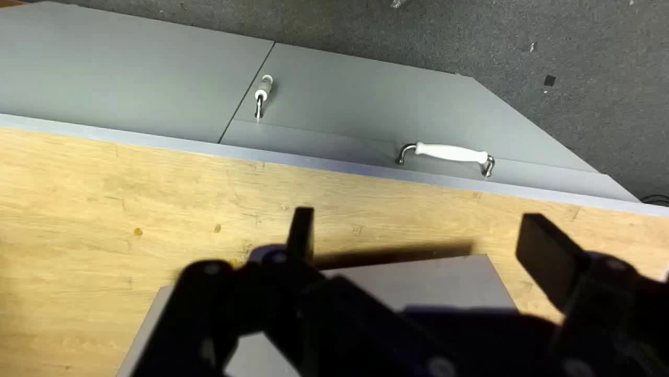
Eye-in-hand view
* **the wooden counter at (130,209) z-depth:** 47 centimeters
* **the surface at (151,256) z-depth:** 50 centimeters
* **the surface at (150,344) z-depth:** 8 centimeters
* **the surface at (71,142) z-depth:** 43 centimeters
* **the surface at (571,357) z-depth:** 7 centimeters
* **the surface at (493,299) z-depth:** 41 centimeters
